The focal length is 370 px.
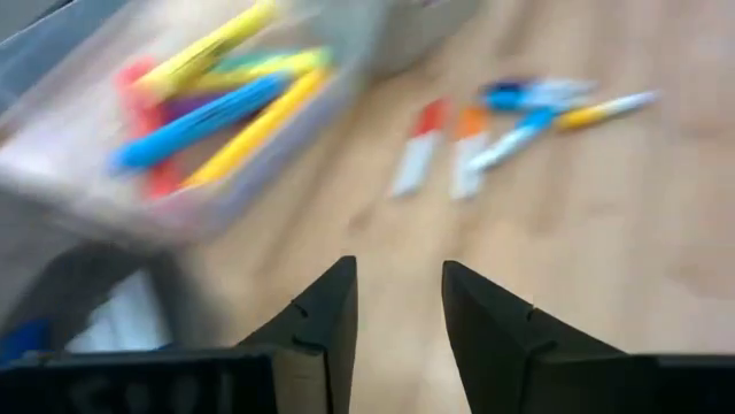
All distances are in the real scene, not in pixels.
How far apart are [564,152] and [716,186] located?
4.87 inches

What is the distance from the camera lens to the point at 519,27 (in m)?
0.350

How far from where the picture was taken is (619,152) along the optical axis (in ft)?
0.987

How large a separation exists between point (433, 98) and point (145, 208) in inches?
8.86

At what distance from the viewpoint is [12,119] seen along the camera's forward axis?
0.274 m

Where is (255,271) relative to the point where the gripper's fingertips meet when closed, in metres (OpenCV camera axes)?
(-0.085, 0.021, 0.132)

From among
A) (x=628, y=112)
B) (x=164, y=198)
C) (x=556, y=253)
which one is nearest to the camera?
(x=164, y=198)

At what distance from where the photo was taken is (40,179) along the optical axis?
0.840 feet

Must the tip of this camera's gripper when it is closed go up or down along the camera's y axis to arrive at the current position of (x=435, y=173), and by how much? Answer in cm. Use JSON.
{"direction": "up", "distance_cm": 4.7}

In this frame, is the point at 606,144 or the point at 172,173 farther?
the point at 606,144

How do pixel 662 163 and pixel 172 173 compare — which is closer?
pixel 172 173

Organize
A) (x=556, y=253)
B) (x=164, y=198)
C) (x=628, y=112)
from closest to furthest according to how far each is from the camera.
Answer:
(x=164, y=198) < (x=556, y=253) < (x=628, y=112)

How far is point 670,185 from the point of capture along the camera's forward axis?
29.1cm

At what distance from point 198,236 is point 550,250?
0.243 metres

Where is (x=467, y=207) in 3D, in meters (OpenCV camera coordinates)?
(0.071, -0.002, 0.271)

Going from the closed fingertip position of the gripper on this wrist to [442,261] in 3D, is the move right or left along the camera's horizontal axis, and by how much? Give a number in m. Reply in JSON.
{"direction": "right", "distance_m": 0.039}

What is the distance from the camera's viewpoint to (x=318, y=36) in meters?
0.310

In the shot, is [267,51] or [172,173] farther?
[267,51]

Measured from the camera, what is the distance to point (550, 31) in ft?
1.150

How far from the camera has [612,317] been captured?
0.246m

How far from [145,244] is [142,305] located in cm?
4.0

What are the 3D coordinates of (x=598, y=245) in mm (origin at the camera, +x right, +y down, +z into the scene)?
(165, 25, 267)

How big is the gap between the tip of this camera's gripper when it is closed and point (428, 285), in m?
0.143

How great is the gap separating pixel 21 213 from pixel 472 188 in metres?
0.307

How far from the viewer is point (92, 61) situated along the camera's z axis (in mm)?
299

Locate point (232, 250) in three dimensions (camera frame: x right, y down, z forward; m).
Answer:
(-0.092, 0.026, 0.246)

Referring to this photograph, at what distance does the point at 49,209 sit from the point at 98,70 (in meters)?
0.123
